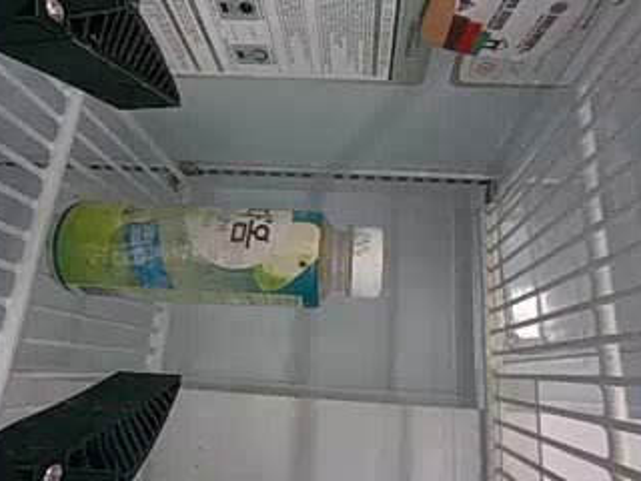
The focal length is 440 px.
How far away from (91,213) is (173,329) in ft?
0.589

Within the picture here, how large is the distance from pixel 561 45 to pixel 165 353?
373 mm

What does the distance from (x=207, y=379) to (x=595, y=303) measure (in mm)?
309

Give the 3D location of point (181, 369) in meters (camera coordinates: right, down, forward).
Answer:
(-0.122, 0.113, 0.387)

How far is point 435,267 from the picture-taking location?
1.278 feet

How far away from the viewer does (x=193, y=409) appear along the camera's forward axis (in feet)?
1.195

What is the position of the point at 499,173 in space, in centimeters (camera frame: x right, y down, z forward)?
(15.0, -5.6, 35.5)

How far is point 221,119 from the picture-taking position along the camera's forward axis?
1.050 feet

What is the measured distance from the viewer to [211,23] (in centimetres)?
22.9

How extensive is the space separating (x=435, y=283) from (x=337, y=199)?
119mm

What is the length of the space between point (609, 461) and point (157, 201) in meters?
0.353

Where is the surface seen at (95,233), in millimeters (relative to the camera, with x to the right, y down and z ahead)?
(-120, -4, 237)

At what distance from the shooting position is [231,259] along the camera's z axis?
0.228 metres

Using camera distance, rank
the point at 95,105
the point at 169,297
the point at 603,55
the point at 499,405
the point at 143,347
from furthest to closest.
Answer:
the point at 143,347 → the point at 499,405 → the point at 95,105 → the point at 169,297 → the point at 603,55

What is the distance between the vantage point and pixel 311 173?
0.388 meters

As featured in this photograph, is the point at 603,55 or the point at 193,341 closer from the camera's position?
the point at 603,55

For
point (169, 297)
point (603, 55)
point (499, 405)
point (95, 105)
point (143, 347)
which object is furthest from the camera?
point (143, 347)

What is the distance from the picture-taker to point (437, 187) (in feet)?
1.275

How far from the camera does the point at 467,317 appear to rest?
376mm

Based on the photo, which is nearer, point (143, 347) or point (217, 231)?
point (217, 231)

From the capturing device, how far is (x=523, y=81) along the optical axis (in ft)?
0.802

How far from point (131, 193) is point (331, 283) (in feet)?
0.673

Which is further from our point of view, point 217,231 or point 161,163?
point 161,163
